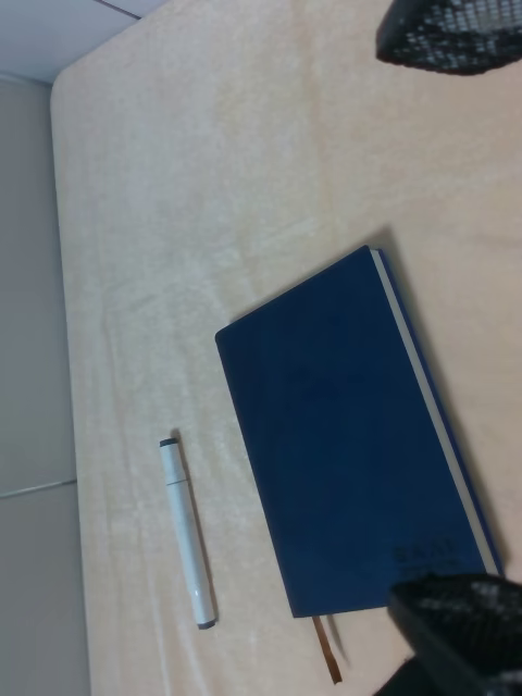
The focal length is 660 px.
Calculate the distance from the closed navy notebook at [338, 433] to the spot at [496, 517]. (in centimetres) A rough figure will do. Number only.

10

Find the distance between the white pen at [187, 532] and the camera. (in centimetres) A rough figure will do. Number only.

52

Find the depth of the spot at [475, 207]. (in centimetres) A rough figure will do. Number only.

38

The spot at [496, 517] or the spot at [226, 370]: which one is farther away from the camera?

spot at [226, 370]

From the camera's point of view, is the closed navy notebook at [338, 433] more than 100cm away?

nope

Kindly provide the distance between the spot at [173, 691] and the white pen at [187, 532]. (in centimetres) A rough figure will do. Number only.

14

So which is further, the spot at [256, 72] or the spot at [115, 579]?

spot at [115, 579]

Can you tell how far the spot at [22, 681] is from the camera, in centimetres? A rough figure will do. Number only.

58

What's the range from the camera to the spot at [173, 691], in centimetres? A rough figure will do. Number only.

56

